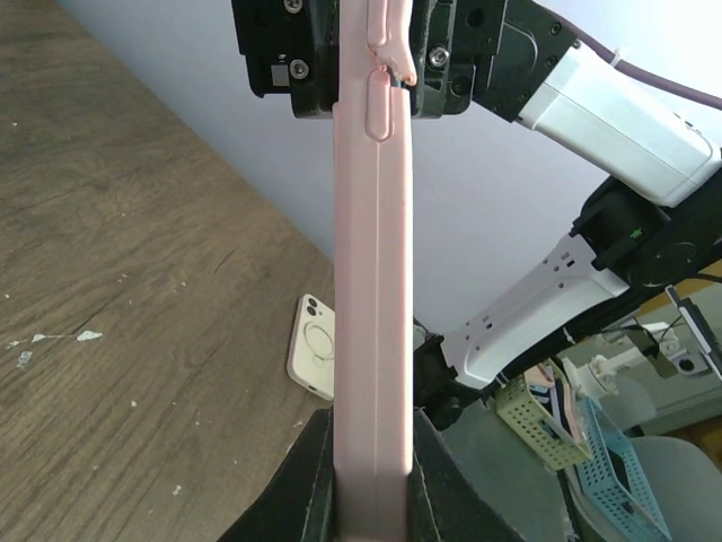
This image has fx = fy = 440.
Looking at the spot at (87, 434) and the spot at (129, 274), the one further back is the spot at (129, 274).
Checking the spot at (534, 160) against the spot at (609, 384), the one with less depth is the spot at (534, 160).
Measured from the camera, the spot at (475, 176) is 730mm away.
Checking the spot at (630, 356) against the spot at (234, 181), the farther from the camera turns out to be the spot at (630, 356).
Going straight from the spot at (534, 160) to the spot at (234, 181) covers 479mm.
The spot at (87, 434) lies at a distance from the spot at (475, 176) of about 628mm.
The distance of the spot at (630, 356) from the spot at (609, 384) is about 110mm.
